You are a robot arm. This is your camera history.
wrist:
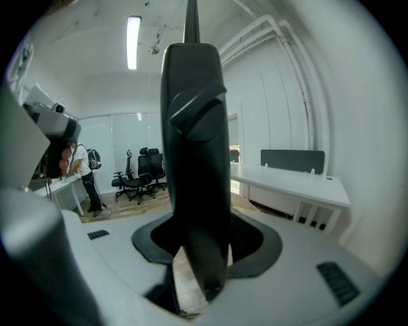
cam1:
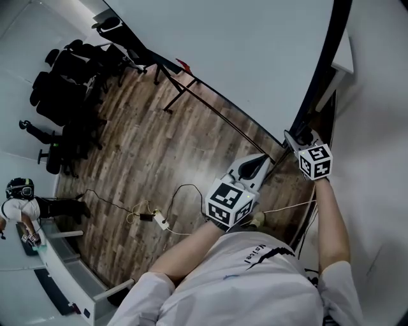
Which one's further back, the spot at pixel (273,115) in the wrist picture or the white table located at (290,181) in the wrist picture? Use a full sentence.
Ranking the spot at pixel (273,115) in the wrist picture and the white table located at (290,181) in the wrist picture by depth, the farther comes out as the spot at pixel (273,115) in the wrist picture.
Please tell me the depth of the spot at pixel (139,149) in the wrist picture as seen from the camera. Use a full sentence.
From the lens, the spot at pixel (139,149) in the wrist picture is about 8.6 ft away.
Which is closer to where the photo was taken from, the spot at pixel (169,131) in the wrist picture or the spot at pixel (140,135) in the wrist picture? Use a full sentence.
Looking at the spot at pixel (169,131) in the wrist picture and the spot at pixel (140,135) in the wrist picture, what sits nearer the lens is the spot at pixel (169,131) in the wrist picture.
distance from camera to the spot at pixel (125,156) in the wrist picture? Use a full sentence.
The spot at pixel (125,156) in the wrist picture lies at roughly 8.0 ft from the camera.
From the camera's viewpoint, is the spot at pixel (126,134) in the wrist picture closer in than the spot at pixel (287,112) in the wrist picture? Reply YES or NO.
NO
